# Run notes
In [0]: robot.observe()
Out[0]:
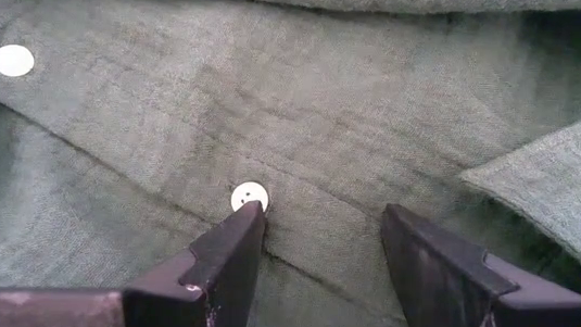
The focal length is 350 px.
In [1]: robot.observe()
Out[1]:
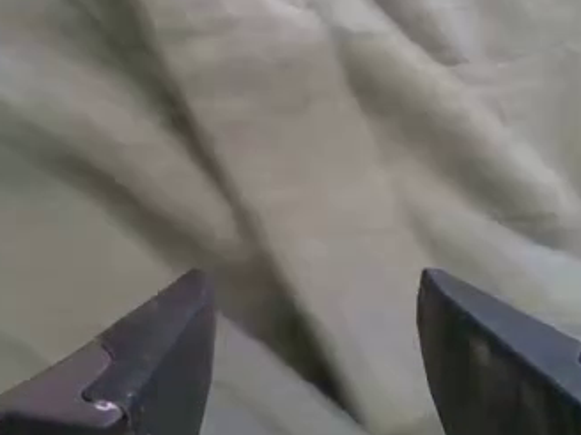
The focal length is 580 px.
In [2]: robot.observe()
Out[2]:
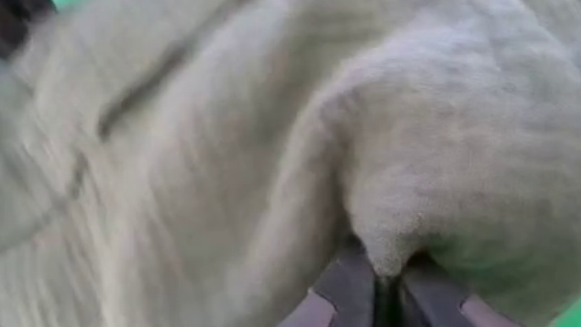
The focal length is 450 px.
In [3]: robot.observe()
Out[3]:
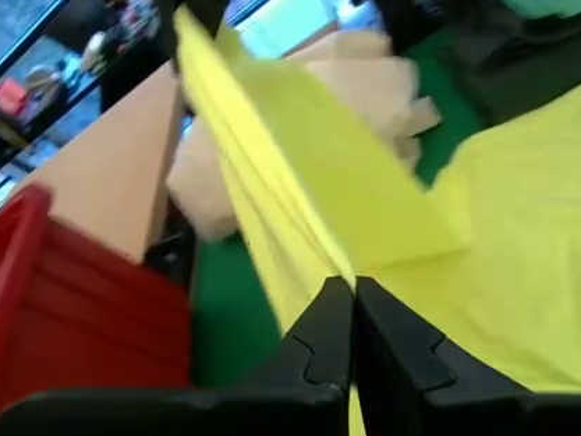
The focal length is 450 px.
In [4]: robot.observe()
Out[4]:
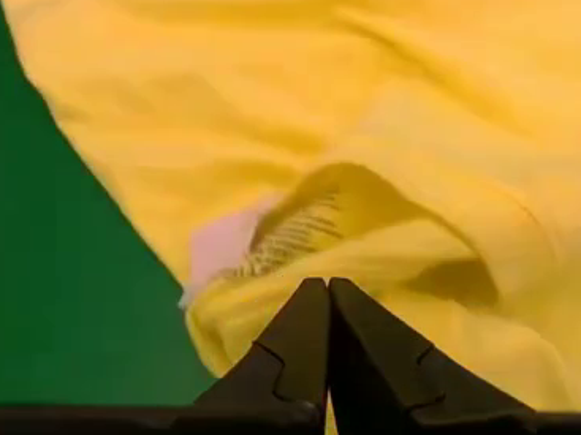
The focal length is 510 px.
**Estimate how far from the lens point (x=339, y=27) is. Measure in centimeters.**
I'd estimate 21.9 centimeters.

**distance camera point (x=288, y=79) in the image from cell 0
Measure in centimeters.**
The depth is 11.2 centimeters.

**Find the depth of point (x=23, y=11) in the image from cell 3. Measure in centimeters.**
That's 298.6 centimeters.

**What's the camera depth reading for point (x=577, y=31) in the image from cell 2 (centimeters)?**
About 11.3 centimeters from the camera.

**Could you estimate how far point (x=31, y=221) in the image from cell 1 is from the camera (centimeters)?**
13.9 centimeters.

